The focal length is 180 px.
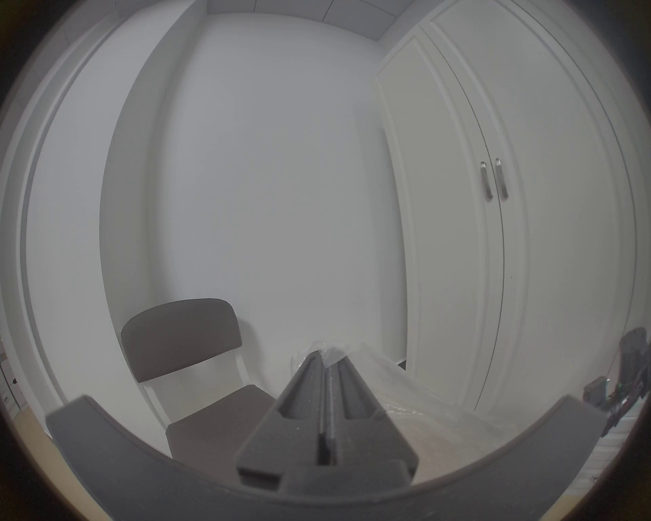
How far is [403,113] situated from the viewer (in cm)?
52.8

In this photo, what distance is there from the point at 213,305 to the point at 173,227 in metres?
0.363

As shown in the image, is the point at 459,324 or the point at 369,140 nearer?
the point at 459,324

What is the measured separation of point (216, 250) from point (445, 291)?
2.862 ft

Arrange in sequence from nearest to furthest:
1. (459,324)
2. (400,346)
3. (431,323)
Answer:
(459,324)
(431,323)
(400,346)

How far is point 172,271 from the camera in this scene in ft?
1.841

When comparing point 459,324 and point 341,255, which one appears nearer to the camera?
point 459,324

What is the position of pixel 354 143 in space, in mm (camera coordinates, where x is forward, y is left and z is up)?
(853, -163, 647)

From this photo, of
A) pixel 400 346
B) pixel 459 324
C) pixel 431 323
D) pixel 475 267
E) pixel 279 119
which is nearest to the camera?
pixel 475 267

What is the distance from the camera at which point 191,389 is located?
0.557 m

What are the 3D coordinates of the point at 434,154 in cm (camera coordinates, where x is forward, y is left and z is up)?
(47.9, -37.1, 36.0)

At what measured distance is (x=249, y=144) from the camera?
0.655 metres

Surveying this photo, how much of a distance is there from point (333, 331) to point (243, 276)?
19.49 inches

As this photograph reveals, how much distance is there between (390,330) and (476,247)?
28.62 inches

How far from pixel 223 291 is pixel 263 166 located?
55.5 cm

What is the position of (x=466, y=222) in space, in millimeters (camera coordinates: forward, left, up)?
(436, -430, 117)

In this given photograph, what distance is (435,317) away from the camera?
58.6 cm

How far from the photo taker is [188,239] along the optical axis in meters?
0.585

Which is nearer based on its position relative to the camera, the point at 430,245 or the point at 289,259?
the point at 430,245

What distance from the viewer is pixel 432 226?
557 mm

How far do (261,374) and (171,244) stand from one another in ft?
2.245

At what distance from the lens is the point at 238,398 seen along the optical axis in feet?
1.564

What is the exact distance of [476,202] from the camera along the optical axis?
0.392m
